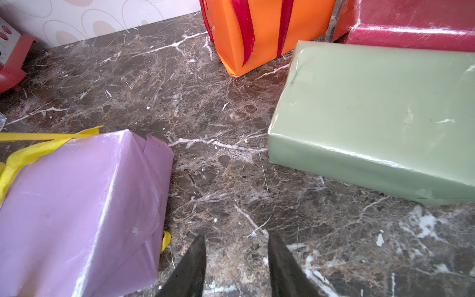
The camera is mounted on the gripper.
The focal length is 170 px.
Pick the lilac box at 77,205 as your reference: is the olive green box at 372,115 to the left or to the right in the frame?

right

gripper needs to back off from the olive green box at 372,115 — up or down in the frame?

down

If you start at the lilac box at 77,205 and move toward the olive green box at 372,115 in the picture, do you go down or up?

up

